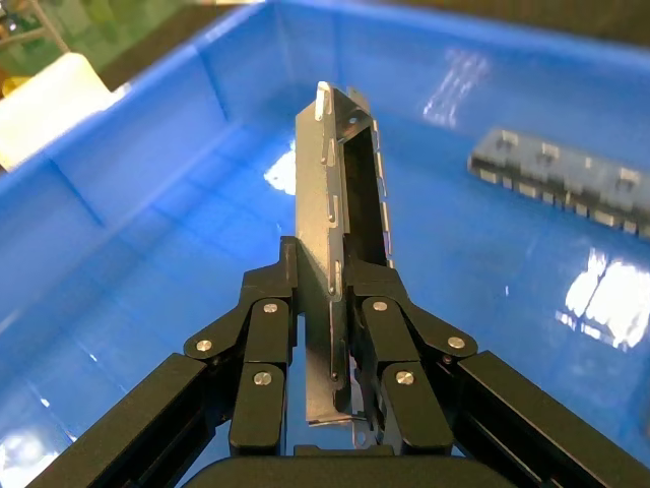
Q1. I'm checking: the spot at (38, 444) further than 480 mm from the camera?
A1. no

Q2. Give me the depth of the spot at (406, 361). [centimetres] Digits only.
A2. 10

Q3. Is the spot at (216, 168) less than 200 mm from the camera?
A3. no

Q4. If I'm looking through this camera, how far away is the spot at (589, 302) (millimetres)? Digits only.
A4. 226

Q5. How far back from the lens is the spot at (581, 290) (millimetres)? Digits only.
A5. 230

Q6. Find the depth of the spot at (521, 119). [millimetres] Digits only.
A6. 273

